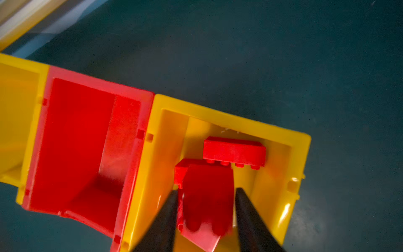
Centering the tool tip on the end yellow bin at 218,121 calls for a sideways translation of 0.6 inches right.
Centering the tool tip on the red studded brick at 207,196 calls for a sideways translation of 0.2 inches right.
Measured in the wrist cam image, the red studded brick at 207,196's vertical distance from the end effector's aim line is 0.3 inches up.
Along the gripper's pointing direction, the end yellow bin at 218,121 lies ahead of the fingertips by 1.3 inches.
